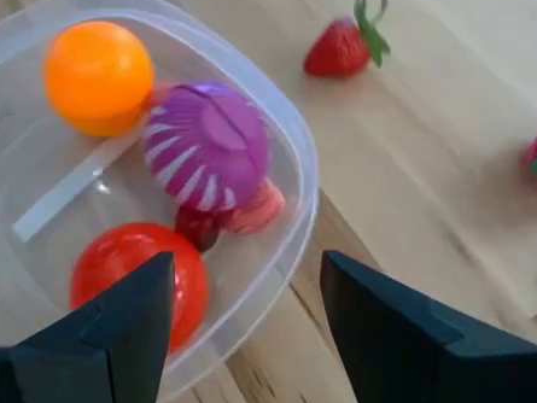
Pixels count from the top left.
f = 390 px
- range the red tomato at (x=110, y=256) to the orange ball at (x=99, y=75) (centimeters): 8.0
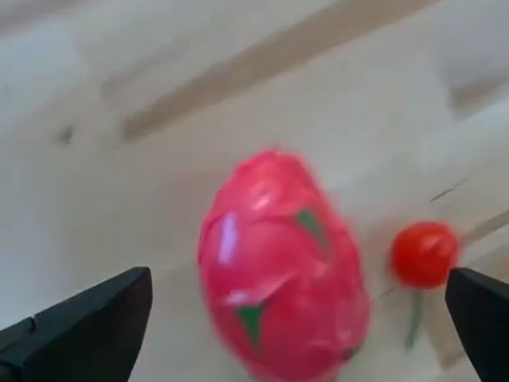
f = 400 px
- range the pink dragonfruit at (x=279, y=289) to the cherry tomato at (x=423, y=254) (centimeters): 6.1
